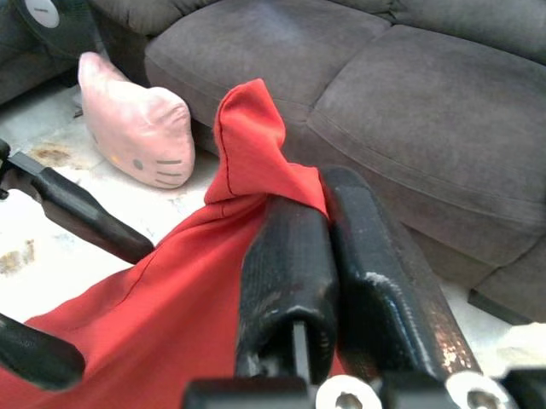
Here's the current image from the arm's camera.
Q1. After mirroring the image left-to-right, is the fan on the left or right side? Return JSON.
A1. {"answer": "right"}

Q2. If the camera pans right, does the fan leave the frame earlier or later than whatever is at the centre right now? Return JSON.
A2. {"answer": "earlier"}

